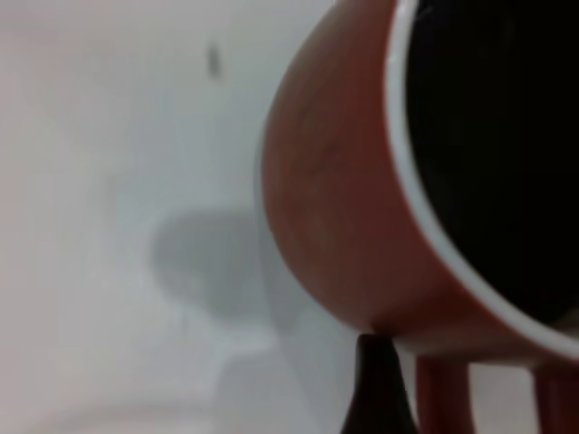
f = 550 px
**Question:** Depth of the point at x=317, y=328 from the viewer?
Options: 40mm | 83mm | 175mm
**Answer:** 175mm

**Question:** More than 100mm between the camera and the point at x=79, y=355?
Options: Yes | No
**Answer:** Yes

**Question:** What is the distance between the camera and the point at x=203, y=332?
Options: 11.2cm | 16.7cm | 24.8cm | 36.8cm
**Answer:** 16.7cm

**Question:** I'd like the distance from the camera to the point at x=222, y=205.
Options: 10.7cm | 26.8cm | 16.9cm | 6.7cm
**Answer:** 16.9cm

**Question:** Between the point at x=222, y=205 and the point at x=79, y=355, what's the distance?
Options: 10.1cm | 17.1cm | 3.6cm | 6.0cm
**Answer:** 6.0cm

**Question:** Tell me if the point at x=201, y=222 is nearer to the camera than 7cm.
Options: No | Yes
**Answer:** No

